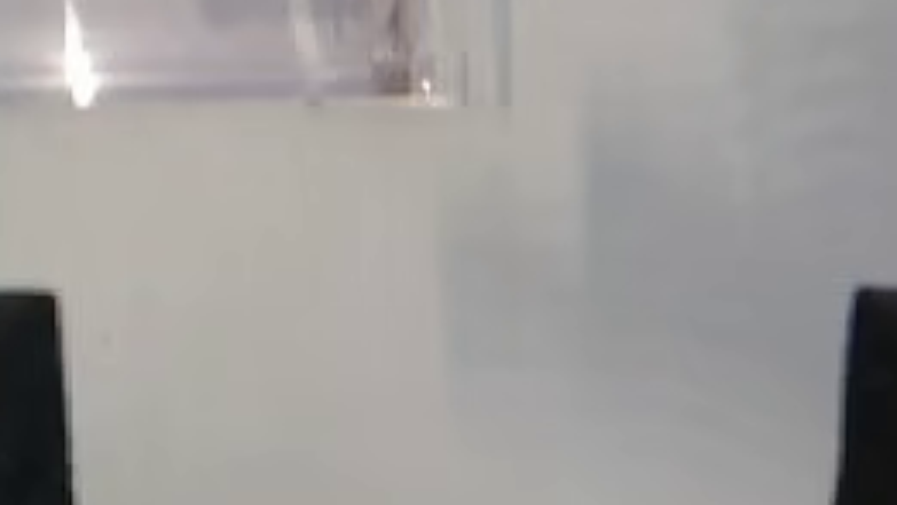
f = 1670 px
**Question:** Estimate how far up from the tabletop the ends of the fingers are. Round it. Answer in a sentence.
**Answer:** To bring its tips level with the tabletop, the hand must descend 19 centimetres.

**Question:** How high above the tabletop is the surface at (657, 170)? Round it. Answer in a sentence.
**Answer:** Measured up from the tabletop, the surface at (657, 170) is at 0 centimetres.

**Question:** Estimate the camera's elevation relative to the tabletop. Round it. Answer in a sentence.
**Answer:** The lens's height over the tabletop is 32 centimetres.

